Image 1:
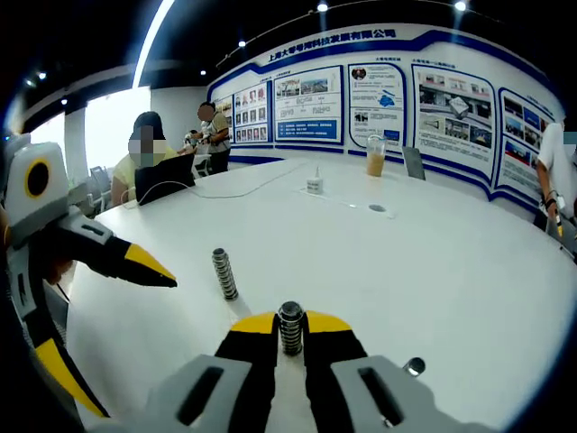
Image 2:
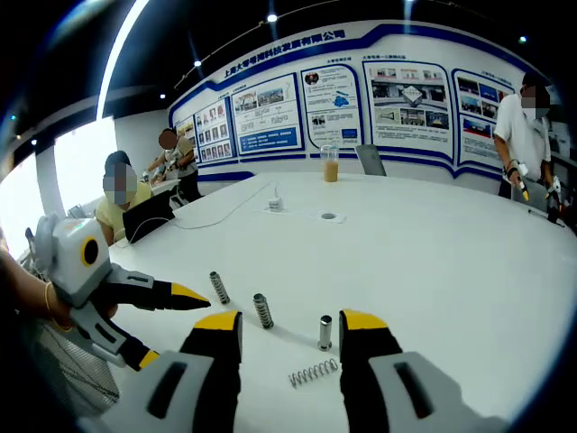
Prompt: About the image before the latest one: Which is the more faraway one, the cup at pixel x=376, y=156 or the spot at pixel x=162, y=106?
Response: The spot at pixel x=162, y=106 is further away.

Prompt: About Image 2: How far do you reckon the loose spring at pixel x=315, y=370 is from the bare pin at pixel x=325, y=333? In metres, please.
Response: My estimate is 0.05 m.

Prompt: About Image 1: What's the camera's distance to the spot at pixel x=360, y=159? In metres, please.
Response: 2.06 m, roughly.

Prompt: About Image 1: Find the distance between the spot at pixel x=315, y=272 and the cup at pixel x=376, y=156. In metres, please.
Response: Estimated: 0.65 m.

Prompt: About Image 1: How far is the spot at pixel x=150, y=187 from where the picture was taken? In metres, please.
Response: Maybe 0.48 m.

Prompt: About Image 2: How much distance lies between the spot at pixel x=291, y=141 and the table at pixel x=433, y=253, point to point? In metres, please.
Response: Best guess: 2.35 m.

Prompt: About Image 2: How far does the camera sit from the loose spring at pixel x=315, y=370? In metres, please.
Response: Somewhere near 0.16 m.

